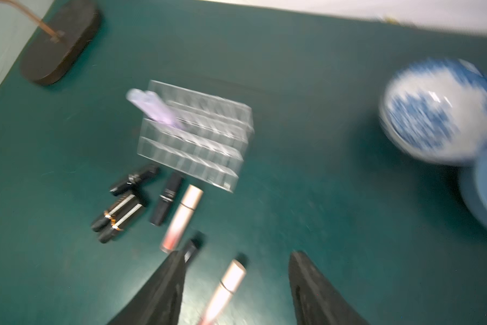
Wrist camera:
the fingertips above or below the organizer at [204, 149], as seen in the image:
below
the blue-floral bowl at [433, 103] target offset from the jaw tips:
right 10.0 in / up 1.7 in / forward 6.9 in
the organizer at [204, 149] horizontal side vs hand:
left
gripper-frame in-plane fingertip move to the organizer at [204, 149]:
left 1.9 in / down 1.3 in
